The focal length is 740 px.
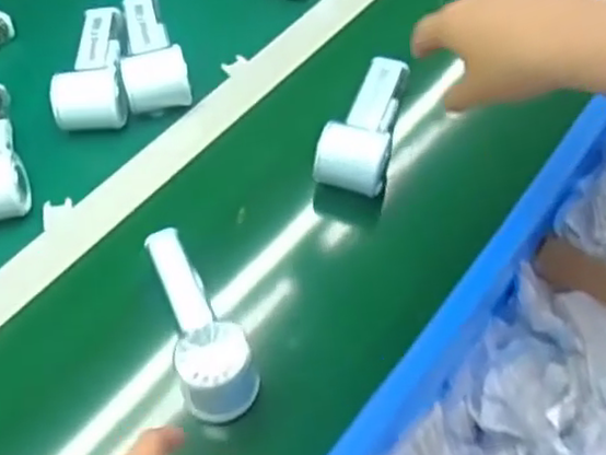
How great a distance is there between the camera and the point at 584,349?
0.552 m

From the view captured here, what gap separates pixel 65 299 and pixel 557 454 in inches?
16.61

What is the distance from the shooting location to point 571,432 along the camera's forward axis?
51.1 cm

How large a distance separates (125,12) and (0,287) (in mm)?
316

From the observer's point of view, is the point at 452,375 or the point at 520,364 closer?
the point at 452,375

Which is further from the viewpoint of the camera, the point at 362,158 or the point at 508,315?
the point at 362,158

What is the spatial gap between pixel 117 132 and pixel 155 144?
0.128 feet

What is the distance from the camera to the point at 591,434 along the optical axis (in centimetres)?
50.1

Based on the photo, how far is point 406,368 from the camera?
1.409ft

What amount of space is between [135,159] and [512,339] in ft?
1.230

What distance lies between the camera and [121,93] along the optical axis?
26.81 inches

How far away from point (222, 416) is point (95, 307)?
0.194 meters

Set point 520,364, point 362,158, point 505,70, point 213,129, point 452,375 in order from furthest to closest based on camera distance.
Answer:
point 213,129 → point 362,158 → point 520,364 → point 452,375 → point 505,70

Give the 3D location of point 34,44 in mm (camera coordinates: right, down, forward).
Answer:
(-286, -195, 777)

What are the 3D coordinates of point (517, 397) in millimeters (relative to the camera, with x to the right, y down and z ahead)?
(147, 116, 517)

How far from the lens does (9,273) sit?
0.621m

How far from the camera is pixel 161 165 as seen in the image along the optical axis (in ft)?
2.277

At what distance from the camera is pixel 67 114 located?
67.5 cm

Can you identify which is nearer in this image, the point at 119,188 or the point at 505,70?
the point at 505,70

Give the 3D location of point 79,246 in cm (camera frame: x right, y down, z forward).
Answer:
(-19.6, 1.7, 64.7)

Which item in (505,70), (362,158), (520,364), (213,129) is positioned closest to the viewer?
(505,70)

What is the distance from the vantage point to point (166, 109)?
0.708 m
